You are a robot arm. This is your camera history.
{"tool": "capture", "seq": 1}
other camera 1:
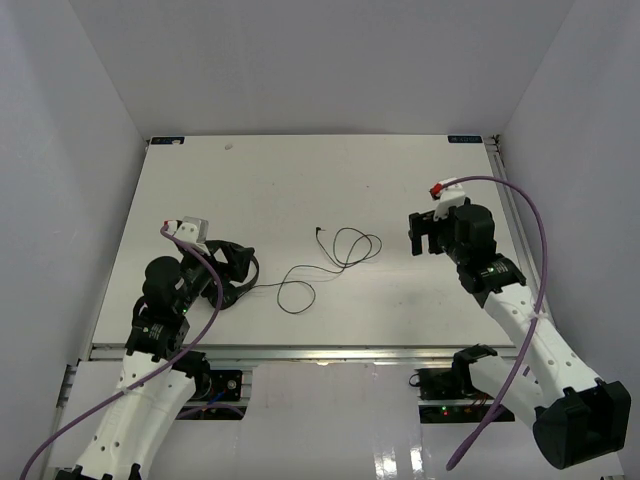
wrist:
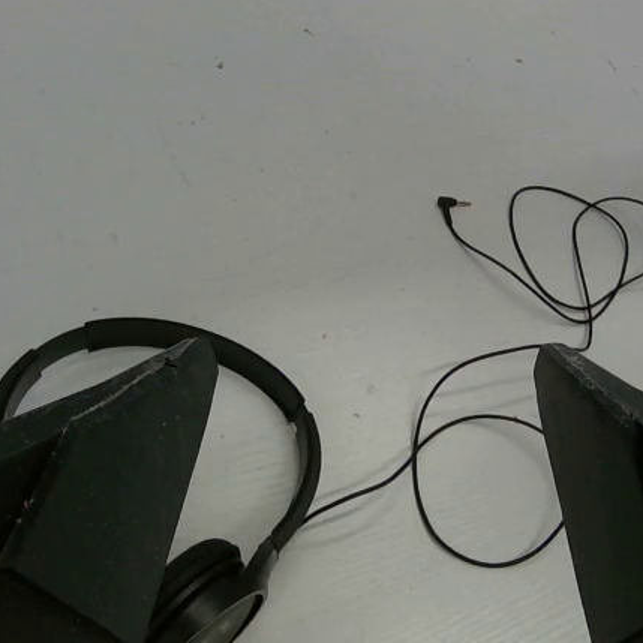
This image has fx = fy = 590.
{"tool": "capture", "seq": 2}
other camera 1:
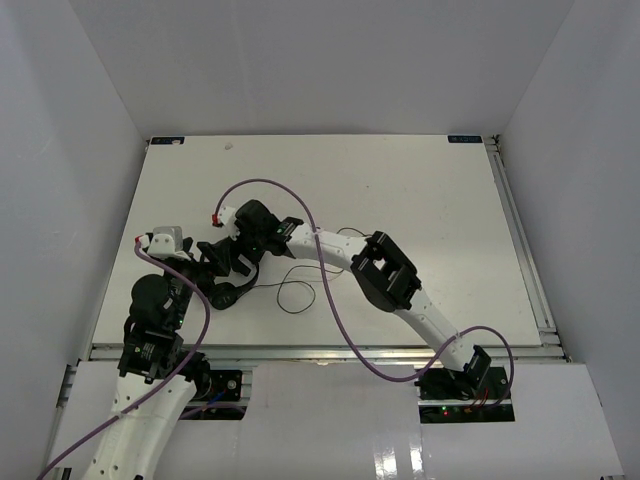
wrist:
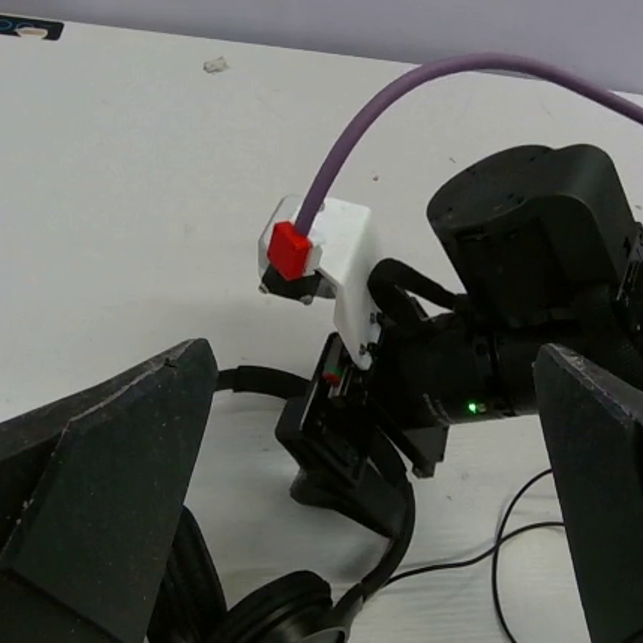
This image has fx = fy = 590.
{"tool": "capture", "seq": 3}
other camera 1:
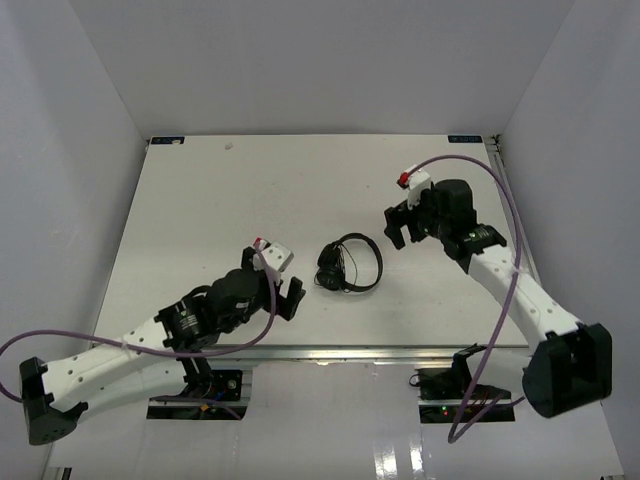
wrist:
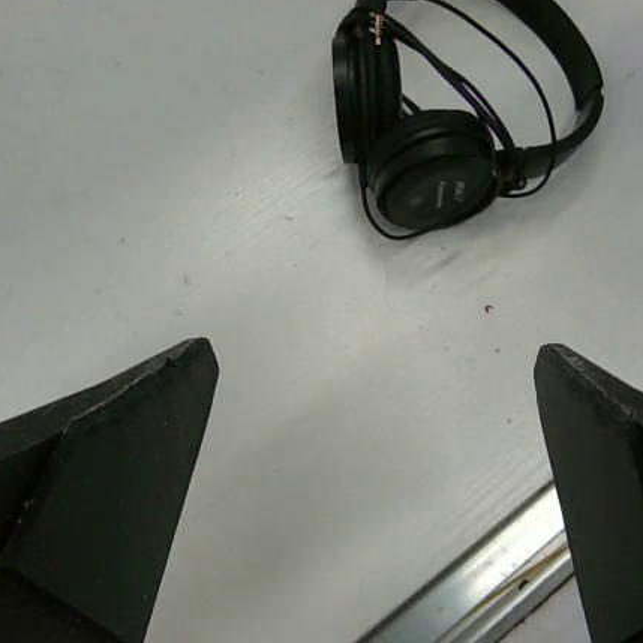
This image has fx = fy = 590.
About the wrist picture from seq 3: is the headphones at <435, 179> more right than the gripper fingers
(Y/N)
Y
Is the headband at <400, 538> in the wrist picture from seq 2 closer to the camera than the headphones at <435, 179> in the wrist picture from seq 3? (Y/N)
N
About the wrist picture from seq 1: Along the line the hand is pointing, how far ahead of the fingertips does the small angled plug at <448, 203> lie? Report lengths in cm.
26.2
